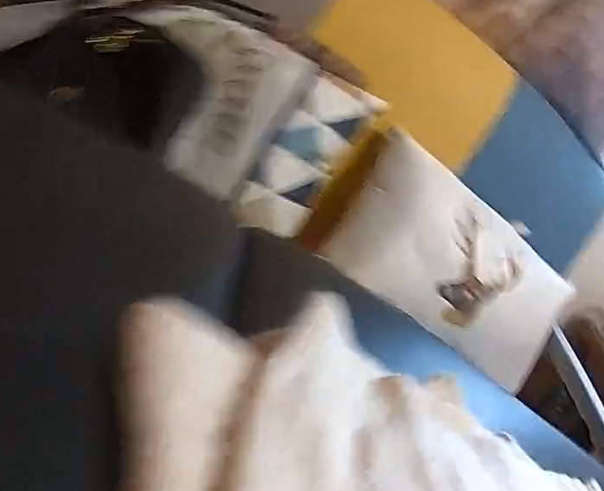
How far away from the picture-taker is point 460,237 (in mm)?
902

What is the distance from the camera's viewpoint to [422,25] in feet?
3.044

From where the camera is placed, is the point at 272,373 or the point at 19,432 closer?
the point at 19,432

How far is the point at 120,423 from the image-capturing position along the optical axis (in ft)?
0.691

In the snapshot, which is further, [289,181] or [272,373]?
[289,181]

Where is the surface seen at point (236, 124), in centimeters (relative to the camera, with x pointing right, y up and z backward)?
(-9.7, 18.8, -79.3)

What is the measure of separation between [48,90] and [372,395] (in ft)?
2.095

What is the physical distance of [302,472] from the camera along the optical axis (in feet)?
0.674

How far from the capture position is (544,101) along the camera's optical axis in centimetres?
100.7

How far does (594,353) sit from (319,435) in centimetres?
144.2

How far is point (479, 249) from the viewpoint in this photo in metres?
0.918

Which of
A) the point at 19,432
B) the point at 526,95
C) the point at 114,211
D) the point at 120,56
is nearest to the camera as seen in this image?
the point at 19,432

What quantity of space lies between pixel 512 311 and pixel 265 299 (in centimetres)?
71.9

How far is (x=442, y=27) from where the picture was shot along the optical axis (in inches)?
36.87

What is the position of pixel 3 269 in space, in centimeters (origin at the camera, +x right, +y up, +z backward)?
(-15.2, -0.5, -24.4)

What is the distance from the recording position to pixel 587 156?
1.052 metres

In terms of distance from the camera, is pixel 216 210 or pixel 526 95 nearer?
pixel 216 210

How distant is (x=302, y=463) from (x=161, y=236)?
20.1 cm

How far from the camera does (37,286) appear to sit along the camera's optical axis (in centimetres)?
24.9

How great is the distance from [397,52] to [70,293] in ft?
2.703

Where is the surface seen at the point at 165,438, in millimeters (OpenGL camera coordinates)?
(-53, -73, -189)

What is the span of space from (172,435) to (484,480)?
0.610 feet

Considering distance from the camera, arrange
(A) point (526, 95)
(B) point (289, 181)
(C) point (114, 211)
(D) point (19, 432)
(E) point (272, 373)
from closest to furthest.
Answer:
(D) point (19, 432)
(E) point (272, 373)
(C) point (114, 211)
(B) point (289, 181)
(A) point (526, 95)
